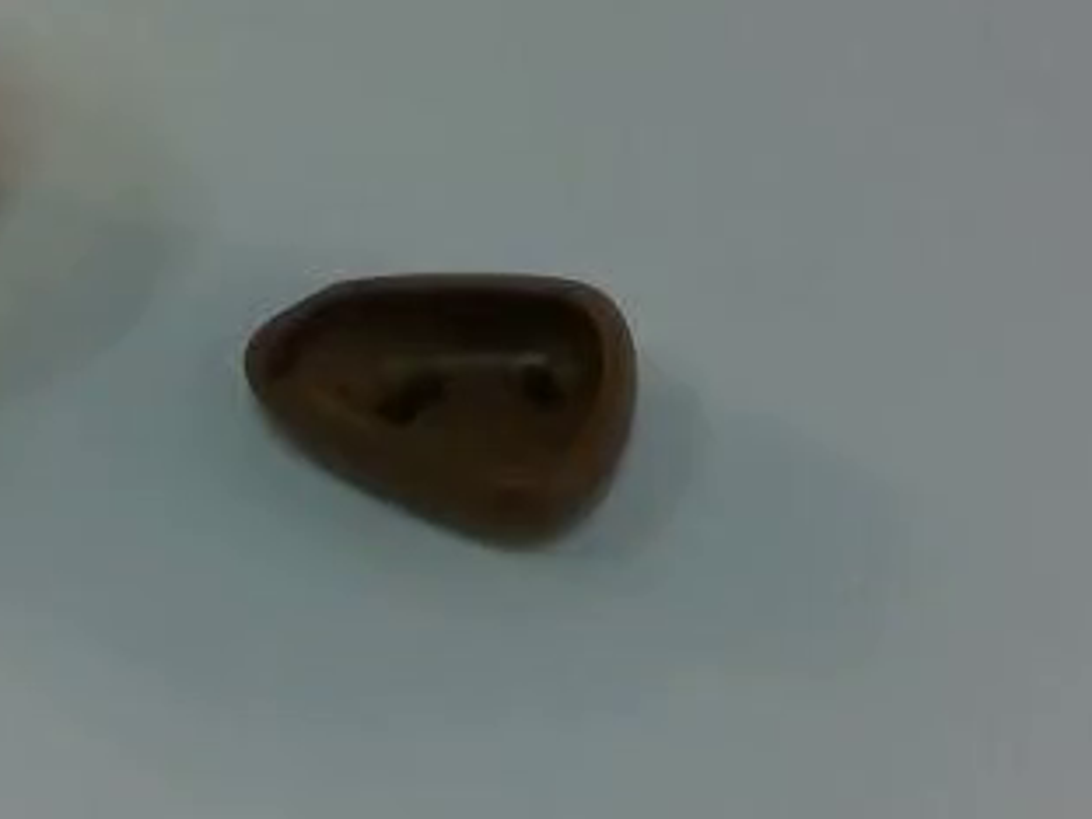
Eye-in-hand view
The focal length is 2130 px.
teleop here, will the cup at (449, 397) fit between the pads at 200mm open? Answer: yes
In this picture, how far from the camera is the cup at (449, 397)? Measure in mm. Answer: 534mm
